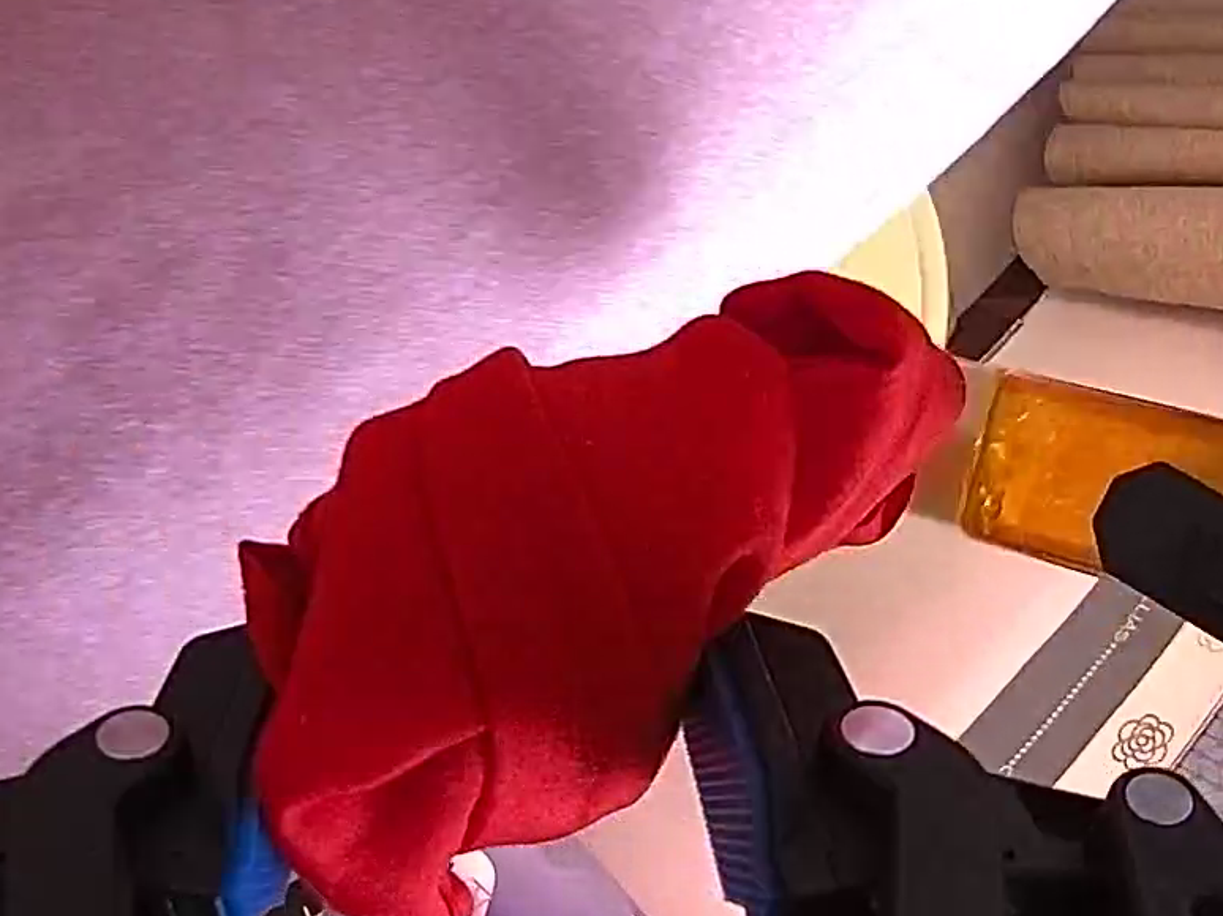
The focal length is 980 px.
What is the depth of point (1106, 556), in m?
0.13
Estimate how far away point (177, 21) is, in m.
0.15
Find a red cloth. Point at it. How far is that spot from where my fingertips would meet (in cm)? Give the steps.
Where the fingertips would meet: at (503, 567), depth ≈ 13.1 cm
Red cloth: at (485, 621), depth ≈ 8.1 cm
Ahead = object depth - fingertip depth = 8.1 - 13.1 = -5.0 cm
Right of the fingertips ≈ -0.1 cm
Down from the fingertips ≈ -0.8 cm
Straight-line distance = √(ahead² + right² + down²) = √((-5.0)² + (-0.1)² + (-0.8)²) = 5.1 cm
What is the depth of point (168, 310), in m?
0.16
